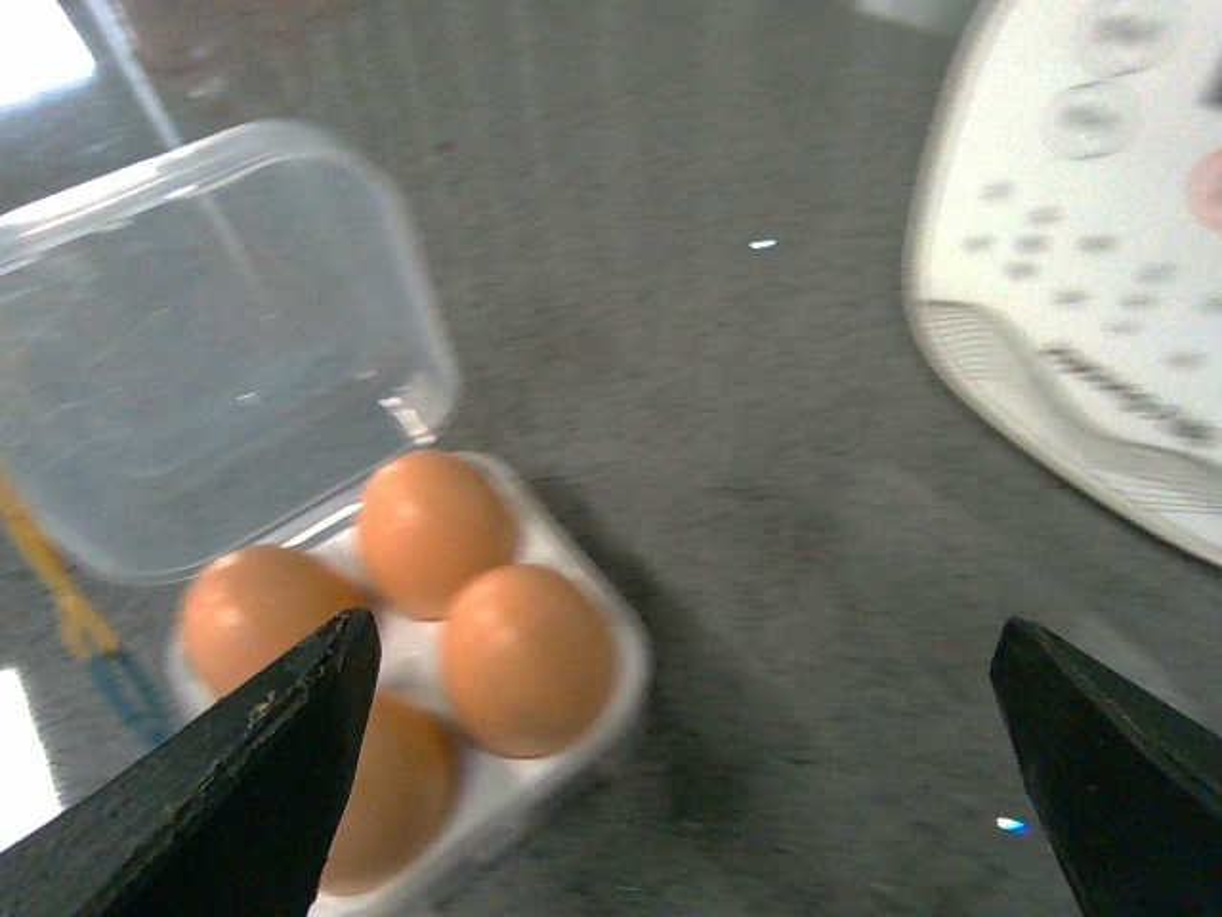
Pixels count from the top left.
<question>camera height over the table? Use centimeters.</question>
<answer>It's 20.7 cm up.</answer>
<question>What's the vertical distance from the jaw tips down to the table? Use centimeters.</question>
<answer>The drop is 11.6 cm.</answer>
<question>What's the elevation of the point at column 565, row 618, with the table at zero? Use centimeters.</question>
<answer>It's 5.4 cm up.</answer>
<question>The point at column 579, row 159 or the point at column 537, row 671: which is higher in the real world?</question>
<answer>The point at column 537, row 671 is higher.</answer>
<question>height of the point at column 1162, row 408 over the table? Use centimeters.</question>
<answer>It's 5.4 cm up.</answer>
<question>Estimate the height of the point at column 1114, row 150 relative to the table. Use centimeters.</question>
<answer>It's 11.0 cm up.</answer>
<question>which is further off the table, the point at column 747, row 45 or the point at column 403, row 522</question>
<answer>The point at column 403, row 522 is higher.</answer>
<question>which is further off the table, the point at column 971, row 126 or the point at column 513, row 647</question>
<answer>The point at column 971, row 126 is higher.</answer>
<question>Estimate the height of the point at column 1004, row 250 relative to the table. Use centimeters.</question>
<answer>Its height is 7.4 cm.</answer>
